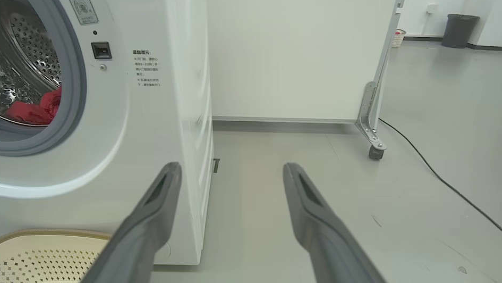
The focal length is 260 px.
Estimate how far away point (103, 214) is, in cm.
47.3
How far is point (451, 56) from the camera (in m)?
2.25
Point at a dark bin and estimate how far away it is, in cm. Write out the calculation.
Position in the image: (460, 30)
Edges: (445, 27), (471, 33)
Apparent size = √((471 - 445)² + (33 - 27)²) = 27 px
Actual size ≈ 25.0 cm
Distance = focal length × actual size / apparent size = 260 × 25.0 / 27 = 240.7 cm
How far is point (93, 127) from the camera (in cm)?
39.1
